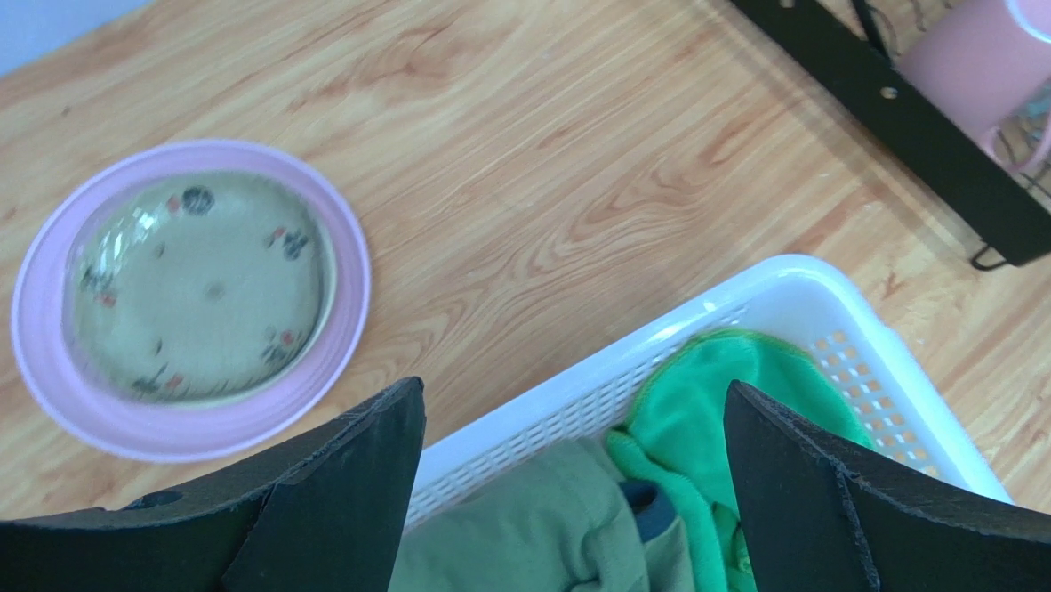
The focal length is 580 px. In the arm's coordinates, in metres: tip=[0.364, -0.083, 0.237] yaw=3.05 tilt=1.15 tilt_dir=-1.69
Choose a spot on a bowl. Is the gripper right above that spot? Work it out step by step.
Bowl: pixel (191, 296)
Where the gripper would land: (554, 446)
Offset right in the image ≈ -0.227 m
Offset up in the image ≈ 0.090 m
Image right, in the arm's axes = (cos(yaw), sin(yaw)) = (cos(3.05), sin(3.05)) = (-0.996, 0.091)
Image up, in the arm's axes = (-sin(yaw), cos(yaw)) = (-0.091, -0.996)
Move = offset right × image right + offset up × image up = -0.227 × (-0.996, 0.091) + 0.090 × (-0.091, -0.996) = (0.218, -0.110) m
New position = tip + move = (0.364, -0.083) + (0.218, -0.110) = (0.582, -0.193) m
Length of the move = √(0.218² + (-0.110)²) = 0.244 m
Lined up (within 0.02 m)? 0.244 ≥ 0.02, so no
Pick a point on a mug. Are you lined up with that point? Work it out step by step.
Mug: pixel (1001, 47)
Where the gripper would land: (554, 446)
Offset right in the image ≈ 0.254 m
Offset up in the image ≈ 0.228 m
Image right, in the arm's axes = (cos(yaw), sin(yaw)) = (cos(3.05), sin(3.05)) = (-0.996, 0.091)
Image up, in the arm's axes = (-sin(yaw), cos(yaw)) = (-0.091, -0.996)
Move = offset right × image right + offset up × image up = 0.254 × (-0.996, 0.091) + 0.228 × (-0.091, -0.996) = (-0.274, -0.204) m
New position = tip + move = (0.364, -0.083) + (-0.274, -0.204) = (0.090, -0.287) m
Length of the move = √((-0.274)² + (-0.204)²) = 0.342 m
Lined up (within 0.02 m)? 0.342 ≥ 0.02, so no
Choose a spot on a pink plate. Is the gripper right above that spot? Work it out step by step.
Pink plate: pixel (156, 433)
Where the gripper would land: (554, 446)
Offset right in the image ≈ -0.226 m
Offset up in the image ≈ 0.005 m
Image right, in the arm's axes = (cos(yaw), sin(yaw)) = (cos(3.05), sin(3.05)) = (-0.996, 0.091)
Image up, in the arm's axes = (-sin(yaw), cos(yaw)) = (-0.091, -0.996)
Move = offset right × image right + offset up × image up = -0.226 × (-0.996, 0.091) + 0.005 × (-0.091, -0.996) = (0.225, -0.026) m
New position = tip + move = (0.364, -0.083) + (0.225, -0.026) = (0.589, -0.109) m
Length of the move = √(0.225² + (-0.026)²) = 0.226 m
Lined up (within 0.02 m)? 0.226 ≥ 0.02, so no
